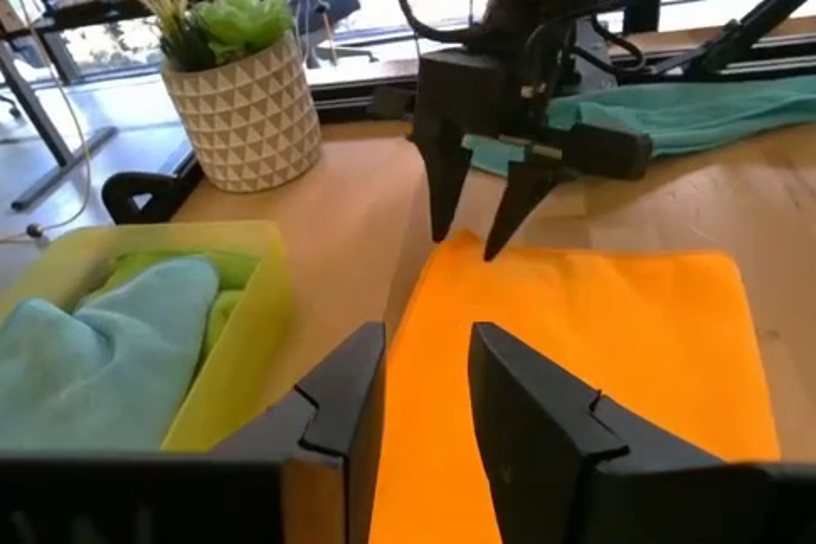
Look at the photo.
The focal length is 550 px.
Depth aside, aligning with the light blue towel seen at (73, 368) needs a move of 180 millimetres left and 106 millimetres down.
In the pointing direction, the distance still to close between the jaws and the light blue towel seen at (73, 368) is 163 millimetres.
